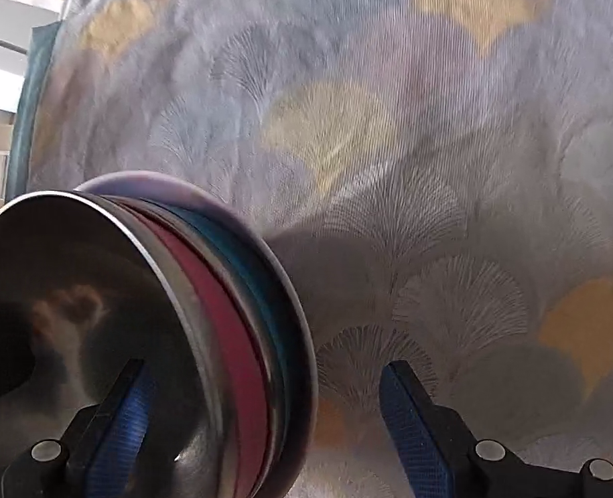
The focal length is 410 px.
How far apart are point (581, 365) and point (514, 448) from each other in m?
0.04

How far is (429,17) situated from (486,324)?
4.69 inches

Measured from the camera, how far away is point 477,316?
14.1cm

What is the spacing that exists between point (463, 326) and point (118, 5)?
0.23m

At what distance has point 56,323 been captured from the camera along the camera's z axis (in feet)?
0.45

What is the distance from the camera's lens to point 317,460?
16.0 cm

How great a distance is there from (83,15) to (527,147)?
0.24m

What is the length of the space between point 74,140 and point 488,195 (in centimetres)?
19.9

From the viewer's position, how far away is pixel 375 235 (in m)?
0.15

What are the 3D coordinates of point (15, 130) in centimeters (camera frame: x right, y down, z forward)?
(-18.2, -7.7, 20.6)

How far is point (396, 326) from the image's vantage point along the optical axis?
0.15 m

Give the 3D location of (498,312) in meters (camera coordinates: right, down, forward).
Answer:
(0.071, 0.023, 0.139)

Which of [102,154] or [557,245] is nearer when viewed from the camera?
[557,245]

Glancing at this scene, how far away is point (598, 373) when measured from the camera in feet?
0.42

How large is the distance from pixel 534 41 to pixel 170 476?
211 millimetres

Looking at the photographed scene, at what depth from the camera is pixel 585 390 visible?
12.8 cm

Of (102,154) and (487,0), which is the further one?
(102,154)

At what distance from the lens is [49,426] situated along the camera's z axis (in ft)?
0.43

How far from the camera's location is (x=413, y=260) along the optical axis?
14.7cm

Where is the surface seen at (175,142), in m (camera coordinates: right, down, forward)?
(-0.058, -0.048, 0.174)
